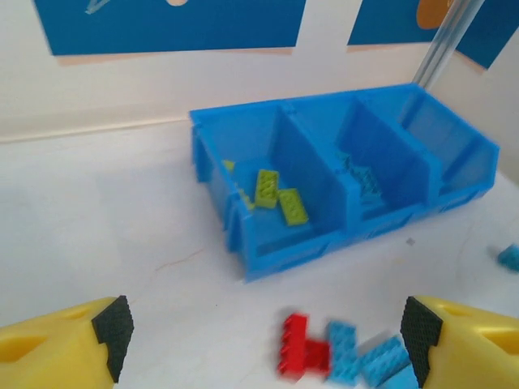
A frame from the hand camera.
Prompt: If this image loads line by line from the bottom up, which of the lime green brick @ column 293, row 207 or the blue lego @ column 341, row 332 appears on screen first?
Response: the blue lego

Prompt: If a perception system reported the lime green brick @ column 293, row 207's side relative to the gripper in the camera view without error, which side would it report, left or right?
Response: right

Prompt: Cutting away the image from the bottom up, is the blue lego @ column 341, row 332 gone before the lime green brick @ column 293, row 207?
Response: yes

